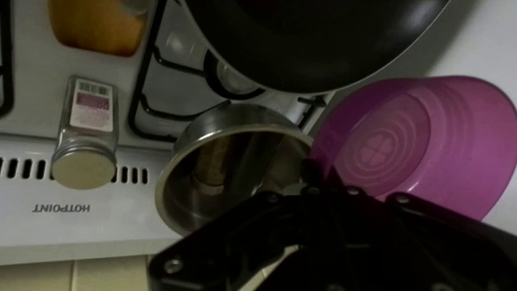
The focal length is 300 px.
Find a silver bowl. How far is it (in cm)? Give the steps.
Position in the image: (238, 115)
Edges: (154, 192), (295, 125)
Span in the image = √((295 - 154)² + (192 - 125)²) = 156 px
Physical span ≈ 14.1 cm
Distance = focal length × physical span / span in the image = 300 × 14.1 / 156 = 27.1 cm
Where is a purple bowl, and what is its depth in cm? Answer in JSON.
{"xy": [460, 133], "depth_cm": 18.4}
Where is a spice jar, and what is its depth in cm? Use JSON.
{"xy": [89, 133], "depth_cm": 23.0}
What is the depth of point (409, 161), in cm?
20.6
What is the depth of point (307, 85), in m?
0.29
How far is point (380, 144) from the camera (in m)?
0.20
